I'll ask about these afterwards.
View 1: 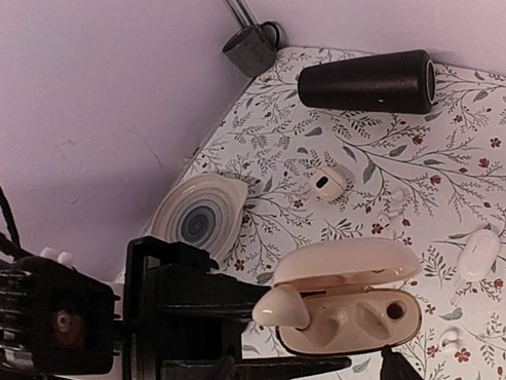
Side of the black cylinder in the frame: right.
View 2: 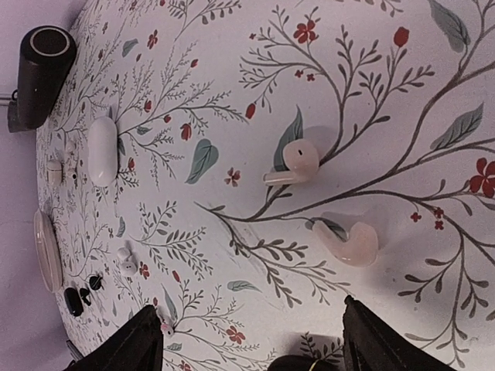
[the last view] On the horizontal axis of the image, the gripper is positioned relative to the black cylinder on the right.
